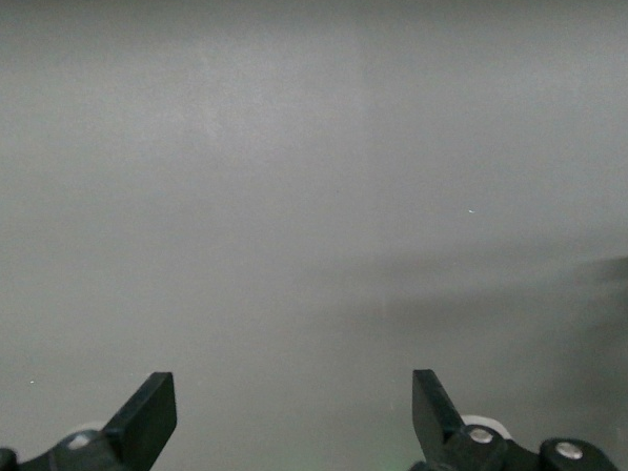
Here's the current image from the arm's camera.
**I need to know: is pixel (277,40) over 83 cm from the camera? Write 1 for yes and 0 for no.**
0

**I need to know: is pixel (479,69) over 20 cm from the camera? Write 1 for yes and 0 for no.**
1

**I need to know: is pixel (121,180) over 30 cm from the camera? Write 1 for yes and 0 for no.**
1

**I need to know: is pixel (244,227) over 30 cm from the camera? Write 1 for yes and 0 for no.**
1

